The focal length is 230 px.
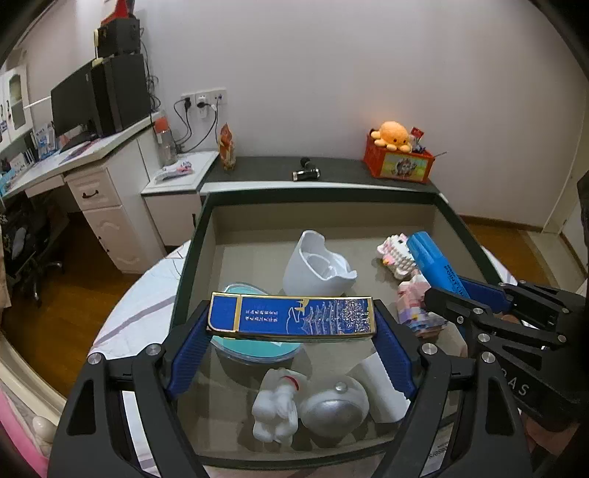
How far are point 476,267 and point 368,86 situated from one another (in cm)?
109.0

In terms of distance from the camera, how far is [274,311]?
98mm

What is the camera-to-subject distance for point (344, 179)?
98.5cm

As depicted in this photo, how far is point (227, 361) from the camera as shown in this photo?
156 millimetres

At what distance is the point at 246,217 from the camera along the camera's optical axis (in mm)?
243

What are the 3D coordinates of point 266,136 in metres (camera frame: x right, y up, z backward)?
(-0.116, 0.551, -1.091)

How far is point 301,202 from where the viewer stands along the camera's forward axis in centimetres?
24.1

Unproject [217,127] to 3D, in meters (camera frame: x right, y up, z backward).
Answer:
(-0.378, 0.602, -1.043)

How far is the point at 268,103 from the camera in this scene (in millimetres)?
968

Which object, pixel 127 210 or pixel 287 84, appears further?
pixel 287 84

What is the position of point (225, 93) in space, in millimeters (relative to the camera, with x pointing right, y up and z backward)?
(-316, 736, -920)

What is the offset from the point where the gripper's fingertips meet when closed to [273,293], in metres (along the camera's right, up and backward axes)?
(-0.014, -0.013, -0.073)

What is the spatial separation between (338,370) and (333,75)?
45.66 inches

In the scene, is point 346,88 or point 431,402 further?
point 346,88

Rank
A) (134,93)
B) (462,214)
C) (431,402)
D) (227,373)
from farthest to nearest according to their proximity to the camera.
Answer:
1. (462,214)
2. (134,93)
3. (227,373)
4. (431,402)

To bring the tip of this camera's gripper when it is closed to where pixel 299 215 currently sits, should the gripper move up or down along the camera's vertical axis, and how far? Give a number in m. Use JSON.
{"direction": "up", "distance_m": 0.064}

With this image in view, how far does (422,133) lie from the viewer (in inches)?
39.07

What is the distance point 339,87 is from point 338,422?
120.0cm

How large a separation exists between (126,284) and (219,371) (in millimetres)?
1222

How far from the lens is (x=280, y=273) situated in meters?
0.220

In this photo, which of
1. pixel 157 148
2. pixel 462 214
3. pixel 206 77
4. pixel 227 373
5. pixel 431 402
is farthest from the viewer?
pixel 462 214

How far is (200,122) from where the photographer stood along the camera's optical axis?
1008mm

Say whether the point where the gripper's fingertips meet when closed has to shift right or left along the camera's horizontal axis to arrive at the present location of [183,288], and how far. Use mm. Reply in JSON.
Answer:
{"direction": "left", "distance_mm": 75}

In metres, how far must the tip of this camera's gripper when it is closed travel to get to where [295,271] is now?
0.043

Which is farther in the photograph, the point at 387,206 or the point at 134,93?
the point at 134,93

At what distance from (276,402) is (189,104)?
49.59 inches

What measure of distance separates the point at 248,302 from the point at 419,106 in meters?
1.339
